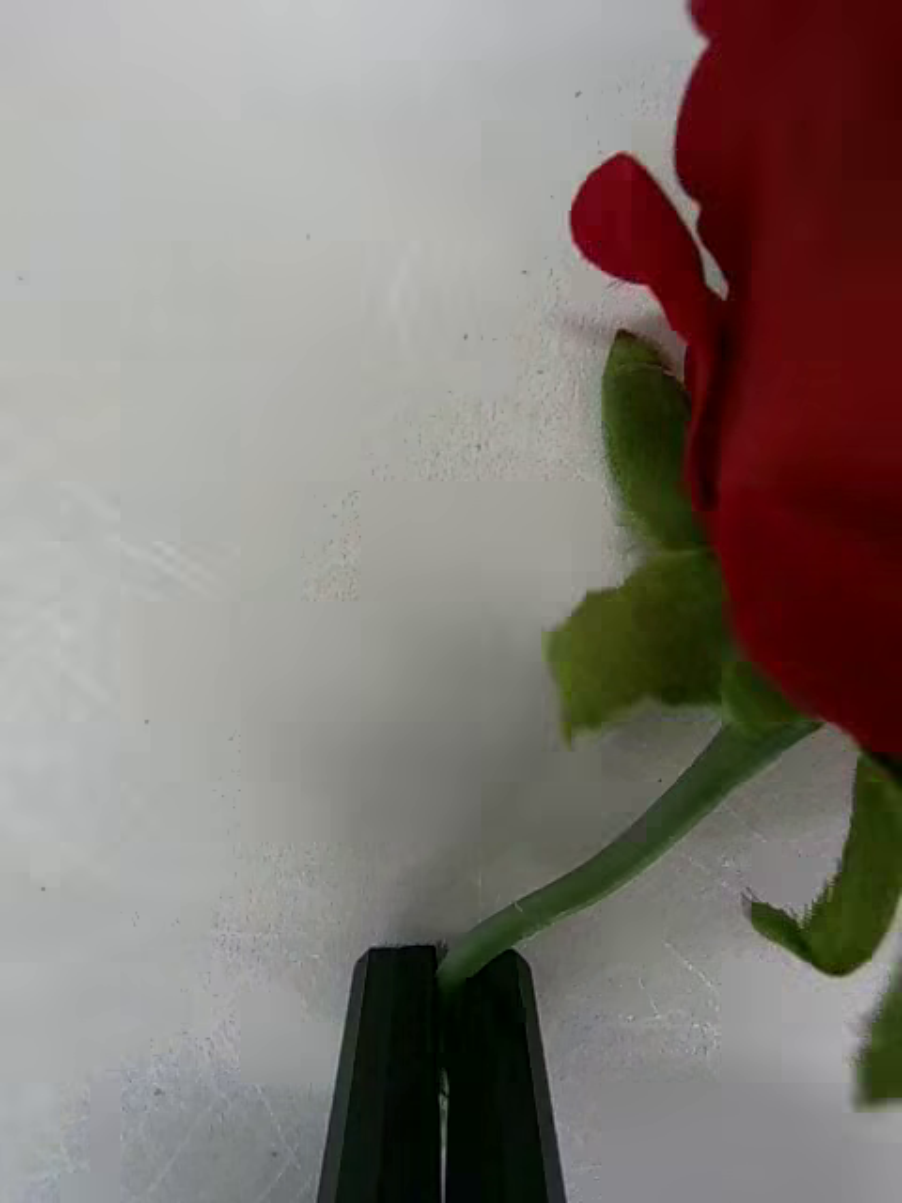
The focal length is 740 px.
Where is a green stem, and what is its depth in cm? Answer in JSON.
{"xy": [731, 758], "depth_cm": 8.9}
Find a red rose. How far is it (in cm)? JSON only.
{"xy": [790, 147], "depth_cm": 7.3}
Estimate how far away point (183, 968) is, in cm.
10.1
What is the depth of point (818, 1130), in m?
0.107
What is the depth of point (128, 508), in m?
0.091
